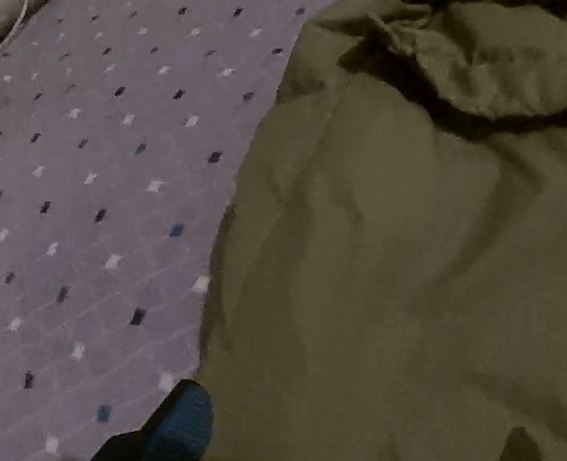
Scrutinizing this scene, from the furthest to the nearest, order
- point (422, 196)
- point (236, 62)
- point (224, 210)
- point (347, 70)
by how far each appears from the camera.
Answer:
point (236, 62)
point (224, 210)
point (347, 70)
point (422, 196)

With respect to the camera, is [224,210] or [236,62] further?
[236,62]

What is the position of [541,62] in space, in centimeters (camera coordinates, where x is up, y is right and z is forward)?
(7.7, 11.0, 18.9)

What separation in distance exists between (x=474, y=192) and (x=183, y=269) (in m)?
0.141

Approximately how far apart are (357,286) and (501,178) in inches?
2.70

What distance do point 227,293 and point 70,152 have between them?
21.1 cm

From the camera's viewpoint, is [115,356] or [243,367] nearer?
[243,367]

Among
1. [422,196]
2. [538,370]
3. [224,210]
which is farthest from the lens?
[224,210]

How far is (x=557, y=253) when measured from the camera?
146 millimetres

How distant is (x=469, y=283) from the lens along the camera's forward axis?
15.2cm

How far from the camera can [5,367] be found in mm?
233

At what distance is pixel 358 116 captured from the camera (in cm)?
18.3

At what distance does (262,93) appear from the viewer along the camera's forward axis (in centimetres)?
29.9

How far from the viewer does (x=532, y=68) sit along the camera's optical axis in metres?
0.186

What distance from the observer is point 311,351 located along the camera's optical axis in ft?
0.468

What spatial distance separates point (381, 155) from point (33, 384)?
20.2cm

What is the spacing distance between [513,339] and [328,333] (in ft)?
0.192

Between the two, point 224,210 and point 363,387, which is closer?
point 363,387

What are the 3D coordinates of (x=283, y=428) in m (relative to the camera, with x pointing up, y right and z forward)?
(-0.056, -0.002, 0.134)

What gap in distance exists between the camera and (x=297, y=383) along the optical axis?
0.457ft

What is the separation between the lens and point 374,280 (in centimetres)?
15.5

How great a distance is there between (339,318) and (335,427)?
0.033 metres

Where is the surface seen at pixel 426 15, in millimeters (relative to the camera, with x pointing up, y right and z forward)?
(123, 75, 253)
